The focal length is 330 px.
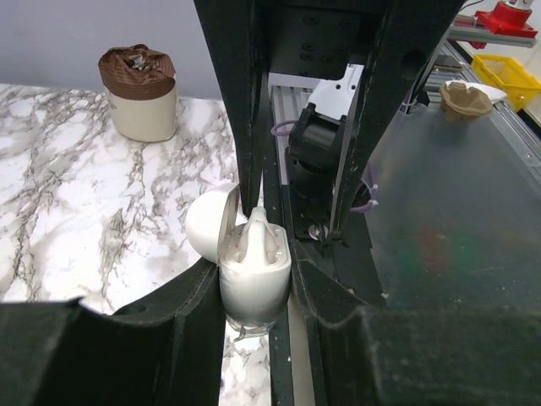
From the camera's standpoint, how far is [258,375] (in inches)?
14.00

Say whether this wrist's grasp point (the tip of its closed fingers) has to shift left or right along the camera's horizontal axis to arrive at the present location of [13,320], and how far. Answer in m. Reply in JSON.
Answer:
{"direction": "left", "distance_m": 0.020}

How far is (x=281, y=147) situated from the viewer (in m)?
0.612

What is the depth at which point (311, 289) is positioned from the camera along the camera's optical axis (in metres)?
0.091

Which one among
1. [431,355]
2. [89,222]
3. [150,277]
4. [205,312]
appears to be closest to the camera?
[431,355]

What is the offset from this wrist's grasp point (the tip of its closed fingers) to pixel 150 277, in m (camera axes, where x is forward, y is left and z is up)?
(0.263, 0.147, -0.070)

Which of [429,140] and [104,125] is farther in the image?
[429,140]

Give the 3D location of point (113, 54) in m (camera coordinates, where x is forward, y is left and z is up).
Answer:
(0.484, 0.235, 0.225)

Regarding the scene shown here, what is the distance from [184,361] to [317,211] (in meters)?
0.449

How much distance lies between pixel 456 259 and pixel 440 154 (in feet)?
0.829

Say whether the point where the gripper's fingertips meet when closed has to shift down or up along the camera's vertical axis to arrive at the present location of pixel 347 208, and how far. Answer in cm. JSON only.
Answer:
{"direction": "up", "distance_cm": 1.8}

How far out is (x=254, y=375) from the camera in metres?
0.355

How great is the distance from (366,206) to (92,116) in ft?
1.677

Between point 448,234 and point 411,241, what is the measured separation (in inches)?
2.76

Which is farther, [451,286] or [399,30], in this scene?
[451,286]

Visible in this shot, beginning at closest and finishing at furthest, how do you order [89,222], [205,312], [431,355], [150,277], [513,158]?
[431,355] < [205,312] < [150,277] < [89,222] < [513,158]

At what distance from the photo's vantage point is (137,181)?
51.3cm

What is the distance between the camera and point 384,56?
110 mm

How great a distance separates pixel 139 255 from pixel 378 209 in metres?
0.366

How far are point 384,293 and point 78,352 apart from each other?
0.445 metres

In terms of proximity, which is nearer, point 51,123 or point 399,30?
point 399,30

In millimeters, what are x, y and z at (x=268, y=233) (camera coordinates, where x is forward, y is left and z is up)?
(117, 2, -9)

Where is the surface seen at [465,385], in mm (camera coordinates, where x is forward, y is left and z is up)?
(29, -17, -16)

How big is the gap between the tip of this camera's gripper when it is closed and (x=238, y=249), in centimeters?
4.0

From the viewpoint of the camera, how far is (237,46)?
0.373 ft

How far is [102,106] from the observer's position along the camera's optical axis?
0.623 metres

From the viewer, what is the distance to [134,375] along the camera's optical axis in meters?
0.050
